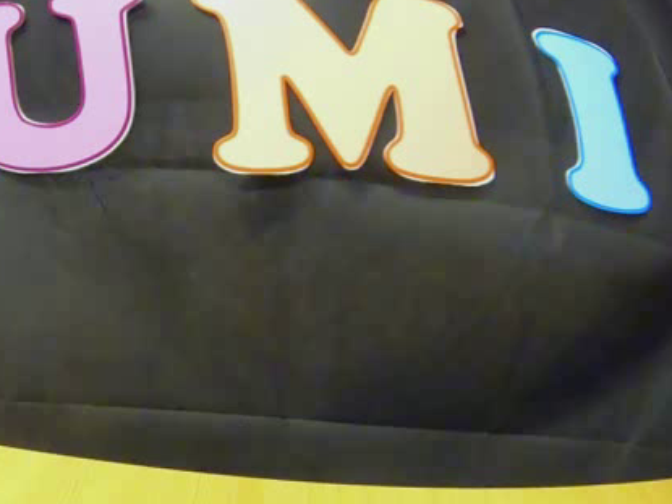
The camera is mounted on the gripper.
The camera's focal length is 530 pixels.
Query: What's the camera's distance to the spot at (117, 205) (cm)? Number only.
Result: 59.4
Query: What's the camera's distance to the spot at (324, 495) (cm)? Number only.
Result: 44.8
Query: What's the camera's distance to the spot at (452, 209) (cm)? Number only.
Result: 64.6
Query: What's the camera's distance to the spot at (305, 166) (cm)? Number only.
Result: 61.7
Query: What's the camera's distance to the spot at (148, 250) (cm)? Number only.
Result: 60.3
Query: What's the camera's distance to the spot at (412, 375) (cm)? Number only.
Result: 66.1
